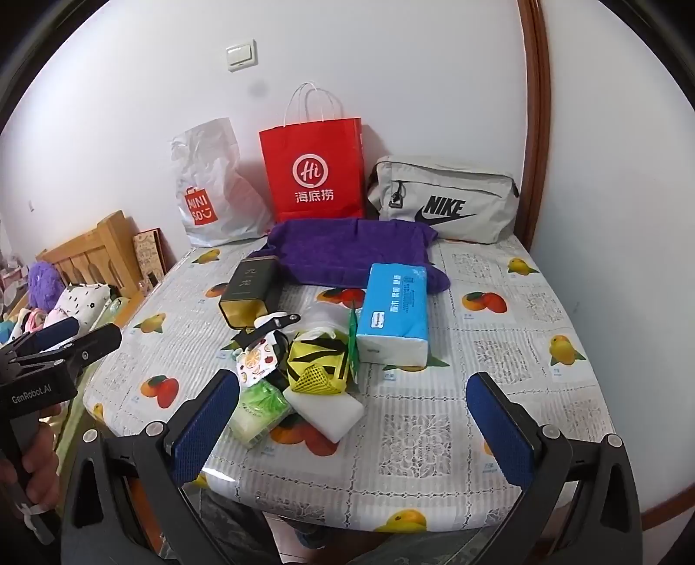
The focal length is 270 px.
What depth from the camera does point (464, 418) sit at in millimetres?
270

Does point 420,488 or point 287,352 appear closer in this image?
point 420,488

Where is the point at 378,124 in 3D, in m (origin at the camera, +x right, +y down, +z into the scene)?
(0.067, -0.448, 0.597)

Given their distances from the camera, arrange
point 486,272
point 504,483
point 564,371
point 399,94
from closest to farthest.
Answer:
point 504,483, point 564,371, point 486,272, point 399,94

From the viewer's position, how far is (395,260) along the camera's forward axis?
51.7 cm

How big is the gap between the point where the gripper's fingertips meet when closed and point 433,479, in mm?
195

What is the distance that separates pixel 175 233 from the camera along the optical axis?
829mm

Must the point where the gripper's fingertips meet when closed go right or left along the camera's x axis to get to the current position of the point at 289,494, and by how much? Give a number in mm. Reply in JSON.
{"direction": "left", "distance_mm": 67}

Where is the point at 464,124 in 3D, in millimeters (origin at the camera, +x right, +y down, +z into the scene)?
(301, -460, 569)

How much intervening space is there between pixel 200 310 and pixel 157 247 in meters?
0.620

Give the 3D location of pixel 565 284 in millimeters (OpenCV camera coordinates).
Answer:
(553, -27, 536)

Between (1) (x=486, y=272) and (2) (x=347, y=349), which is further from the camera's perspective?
(1) (x=486, y=272)

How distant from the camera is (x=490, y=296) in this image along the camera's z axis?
43.1 centimetres

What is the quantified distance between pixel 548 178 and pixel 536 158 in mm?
68

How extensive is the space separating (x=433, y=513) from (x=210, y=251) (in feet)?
2.349

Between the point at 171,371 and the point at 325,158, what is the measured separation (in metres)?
0.534

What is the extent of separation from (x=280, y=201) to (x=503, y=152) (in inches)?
25.05

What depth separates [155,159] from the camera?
64.8cm

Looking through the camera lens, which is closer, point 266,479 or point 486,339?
point 266,479

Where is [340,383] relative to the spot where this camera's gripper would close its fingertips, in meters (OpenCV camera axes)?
(-0.015, 0.058, 0.147)

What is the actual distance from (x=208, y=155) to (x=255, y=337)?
0.446 meters

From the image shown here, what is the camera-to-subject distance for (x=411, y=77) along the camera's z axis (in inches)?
19.88

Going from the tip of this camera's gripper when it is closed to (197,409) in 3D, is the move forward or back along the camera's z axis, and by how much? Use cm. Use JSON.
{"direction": "back", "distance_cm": 5.5}

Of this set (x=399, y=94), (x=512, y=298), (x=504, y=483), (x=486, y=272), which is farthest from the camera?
(x=399, y=94)

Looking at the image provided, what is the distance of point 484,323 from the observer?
38.6 cm

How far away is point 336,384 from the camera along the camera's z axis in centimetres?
27.2

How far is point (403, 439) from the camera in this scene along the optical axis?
260 millimetres
